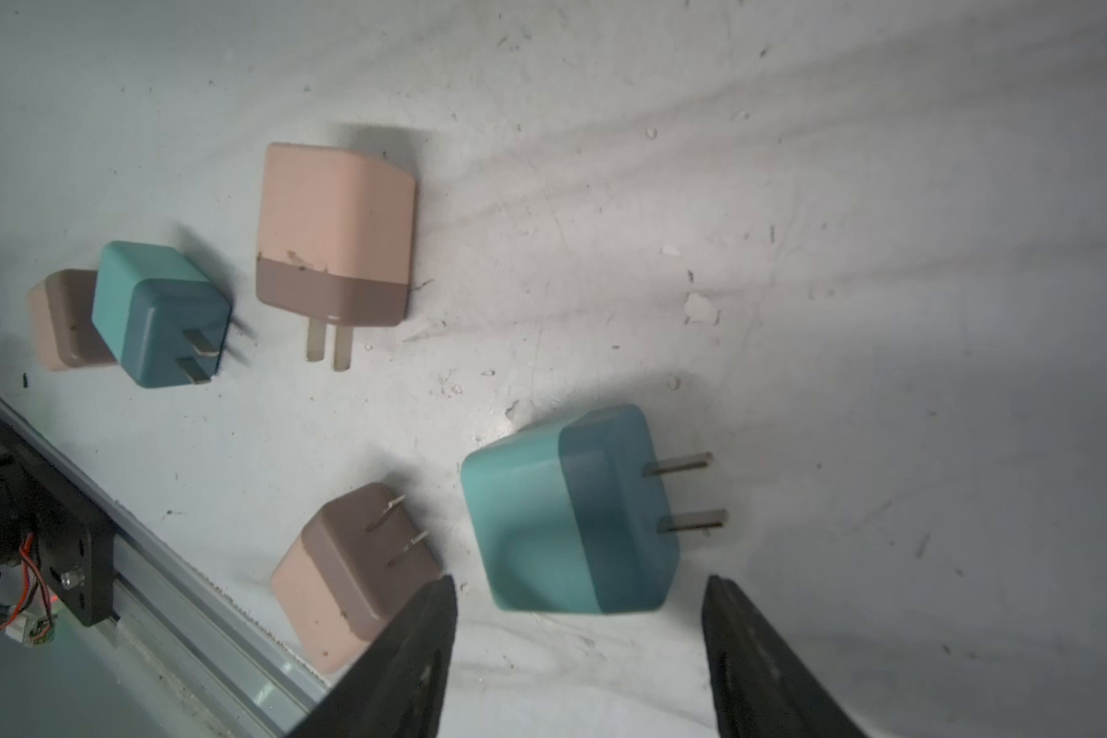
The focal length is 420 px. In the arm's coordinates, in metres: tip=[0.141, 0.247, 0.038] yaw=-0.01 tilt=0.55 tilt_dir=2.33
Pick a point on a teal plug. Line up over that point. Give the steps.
Teal plug: pixel (162, 312)
Going straight down, the gripper lands at: (583, 603)
Offset right in the image ≈ -0.176 m
Offset up in the image ≈ 0.063 m
Image right, in the arm's axes = (cos(yaw), sin(yaw)) = (cos(-0.01), sin(-0.01)) = (1.000, -0.010)
Image up, in the arm's axes = (-sin(yaw), cos(yaw)) = (0.010, 1.000)
Move = offset right × image right + offset up × image up = -0.176 × (1.000, -0.010) + 0.063 × (0.010, 1.000) = (-0.175, 0.065) m
New position = tip + move = (0.141, 0.247) + (-0.175, 0.065) = (-0.034, 0.312) m
Distance to move = √((-0.175)² + 0.065²) = 0.187 m
Lined up before moving (within 0.02 m)? 0.187 ≥ 0.02, so no
